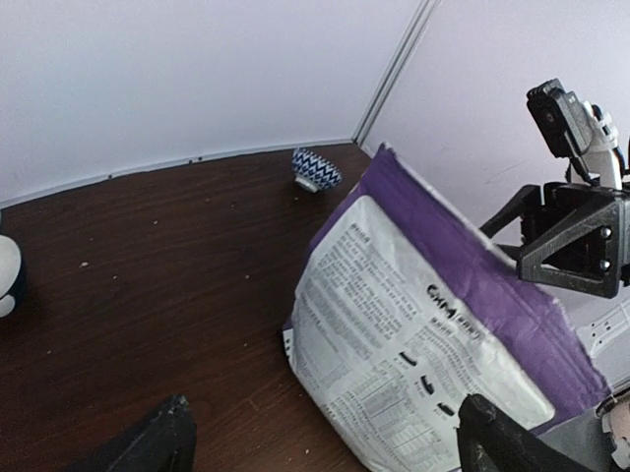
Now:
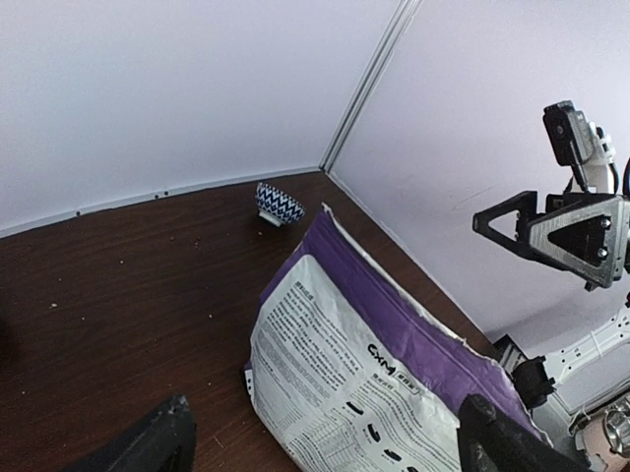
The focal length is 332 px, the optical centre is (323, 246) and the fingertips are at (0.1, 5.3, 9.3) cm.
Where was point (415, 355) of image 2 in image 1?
[478, 294]
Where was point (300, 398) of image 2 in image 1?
[349, 351]
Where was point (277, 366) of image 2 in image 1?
[325, 316]
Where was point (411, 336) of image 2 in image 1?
[475, 273]
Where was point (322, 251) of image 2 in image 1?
[381, 190]
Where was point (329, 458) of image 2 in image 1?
[374, 417]
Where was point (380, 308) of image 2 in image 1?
[443, 244]
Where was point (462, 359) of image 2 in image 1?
[525, 296]
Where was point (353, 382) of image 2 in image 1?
[409, 328]
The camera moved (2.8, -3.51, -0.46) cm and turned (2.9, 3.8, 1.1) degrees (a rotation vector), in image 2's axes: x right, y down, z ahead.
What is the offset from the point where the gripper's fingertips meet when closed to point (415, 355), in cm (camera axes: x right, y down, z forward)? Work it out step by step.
Match in image 1: (478, 294)
Lens distortion: too large to triangulate
Depth ≈ 21.7 cm
Right of the camera ≈ 6.4 cm
Down from the camera ≈ 7.7 cm
Offset = (right, down, depth) − fingertips = (6.4, 7.7, 21.7) − (0.1, 5.3, 9.3) = (6.3, 2.4, 12.4) cm
Between the fingers? no
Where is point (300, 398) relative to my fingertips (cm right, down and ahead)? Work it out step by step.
Match in image 1: (349, 351)
Lens distortion: too large to triangulate
Depth ≈ 29.4 cm
Right of the camera ≈ -2.2 cm
Down from the camera ≈ 14.6 cm
Offset = (right, down, depth) − fingertips = (-2.2, 14.6, 29.4) − (0.1, 5.3, 9.3) = (-2.3, 9.3, 20.1) cm
Between the fingers? no
